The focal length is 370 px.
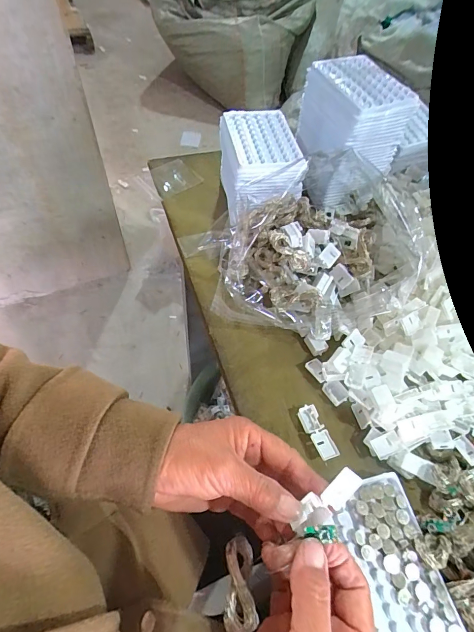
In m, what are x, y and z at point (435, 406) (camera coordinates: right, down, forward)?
(0.200, 0.091, 0.370)

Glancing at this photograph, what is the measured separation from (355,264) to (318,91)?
241 mm

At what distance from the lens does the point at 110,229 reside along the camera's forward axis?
1130mm

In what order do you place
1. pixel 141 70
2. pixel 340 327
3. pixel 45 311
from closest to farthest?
1. pixel 340 327
2. pixel 45 311
3. pixel 141 70

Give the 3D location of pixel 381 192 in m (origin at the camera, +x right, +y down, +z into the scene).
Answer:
(0.218, -0.186, 0.553)

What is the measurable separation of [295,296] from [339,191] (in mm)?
207

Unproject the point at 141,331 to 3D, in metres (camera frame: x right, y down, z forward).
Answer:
(-0.325, 0.053, 1.245)

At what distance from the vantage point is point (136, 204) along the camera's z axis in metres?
1.499

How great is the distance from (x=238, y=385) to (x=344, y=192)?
0.325 m

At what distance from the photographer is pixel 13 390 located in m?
0.258

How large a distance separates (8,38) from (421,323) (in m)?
0.856

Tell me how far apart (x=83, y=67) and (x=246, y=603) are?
2.389 meters

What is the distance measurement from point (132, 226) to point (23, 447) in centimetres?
134.4

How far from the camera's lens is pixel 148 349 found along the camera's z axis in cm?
122.7

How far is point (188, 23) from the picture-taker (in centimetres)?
156.3

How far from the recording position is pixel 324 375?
1.294 feet

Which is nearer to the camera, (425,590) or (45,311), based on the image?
(425,590)

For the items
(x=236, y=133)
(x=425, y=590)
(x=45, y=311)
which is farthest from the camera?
(x=45, y=311)

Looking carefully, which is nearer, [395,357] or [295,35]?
[395,357]

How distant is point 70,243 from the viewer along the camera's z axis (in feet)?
3.663

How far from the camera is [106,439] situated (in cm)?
24.8

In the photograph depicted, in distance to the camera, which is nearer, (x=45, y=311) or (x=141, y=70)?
(x=45, y=311)

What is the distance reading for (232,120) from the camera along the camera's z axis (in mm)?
499
